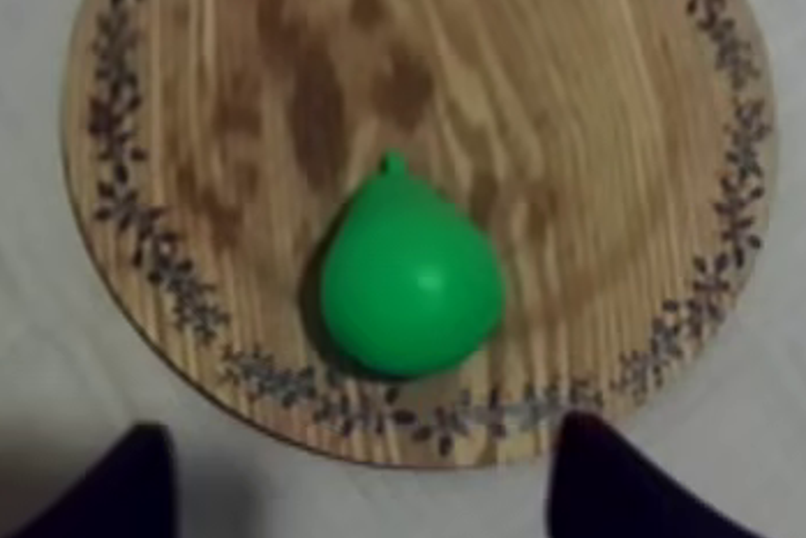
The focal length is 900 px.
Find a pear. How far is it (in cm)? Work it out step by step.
Location: (407, 280)
Endpoints: (337, 225), (479, 350)
Size in pixels = √((479 − 337)² + (350 − 225)²) = 189 px
Physical size ≈ 7.3 cm
Depth = focal length × physical size ÷ size in pixels = 900 × 7.3 ÷ 189 = 34.8 cm
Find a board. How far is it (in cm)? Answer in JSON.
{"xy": [539, 17], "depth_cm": 40.2}
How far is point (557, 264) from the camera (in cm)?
37.6
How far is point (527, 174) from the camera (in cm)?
38.6
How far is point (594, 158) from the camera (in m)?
0.387
